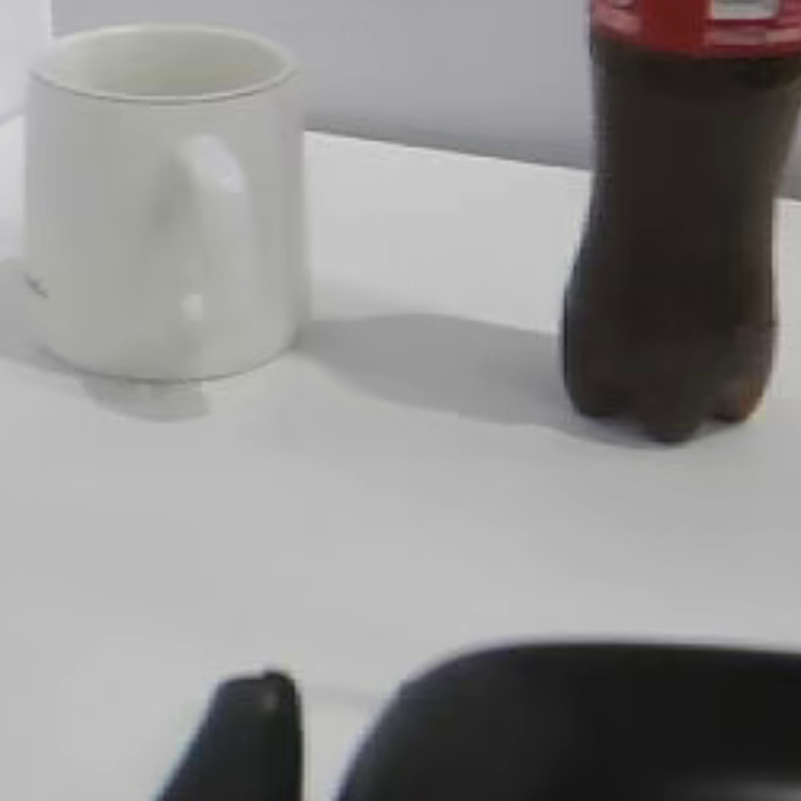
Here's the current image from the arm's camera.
### Find the true width of the white mug. [centimetres] Just the number.
8.5

### So how far away from us is the cola bottle in this picture? [centimetres] Just the number.
42.6

### the white mug vs the handle, which is further away
white mug

